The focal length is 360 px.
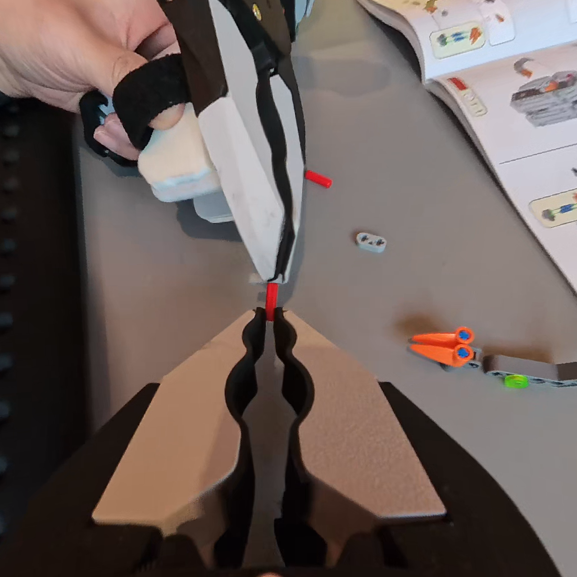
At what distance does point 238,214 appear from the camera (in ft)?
0.476

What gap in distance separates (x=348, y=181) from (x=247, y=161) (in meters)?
0.096

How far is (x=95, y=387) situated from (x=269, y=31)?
0.592ft

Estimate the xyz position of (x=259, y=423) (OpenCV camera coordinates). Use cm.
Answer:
(-1.3, 6.0, 15.1)

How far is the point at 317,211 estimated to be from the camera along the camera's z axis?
21.4 cm

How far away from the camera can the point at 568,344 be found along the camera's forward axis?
166 millimetres

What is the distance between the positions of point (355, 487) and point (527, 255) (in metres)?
0.175

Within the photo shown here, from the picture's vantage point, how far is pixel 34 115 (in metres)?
0.237

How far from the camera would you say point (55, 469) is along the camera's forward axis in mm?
127

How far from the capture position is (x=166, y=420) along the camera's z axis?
0.079 meters

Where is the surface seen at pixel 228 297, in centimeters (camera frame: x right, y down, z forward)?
(-3.1, 0.6, 18.6)

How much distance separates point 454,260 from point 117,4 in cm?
19.3

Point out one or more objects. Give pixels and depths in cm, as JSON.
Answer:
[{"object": "dark beam assembly", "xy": [564, 371], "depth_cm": 15.0}, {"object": "short red pin", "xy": [318, 179], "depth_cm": 22.2}, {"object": "grey table", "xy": [564, 471], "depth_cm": 13.7}, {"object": "spare grey two-hole connector", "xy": [371, 241], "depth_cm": 19.6}, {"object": "open instruction booklet", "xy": [545, 123], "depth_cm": 23.1}]

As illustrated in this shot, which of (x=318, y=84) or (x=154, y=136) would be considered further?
(x=318, y=84)

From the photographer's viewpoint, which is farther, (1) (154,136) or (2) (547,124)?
(2) (547,124)

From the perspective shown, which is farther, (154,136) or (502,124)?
(502,124)

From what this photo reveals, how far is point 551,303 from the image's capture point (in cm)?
17.8

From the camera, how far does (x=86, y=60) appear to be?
0.546 ft
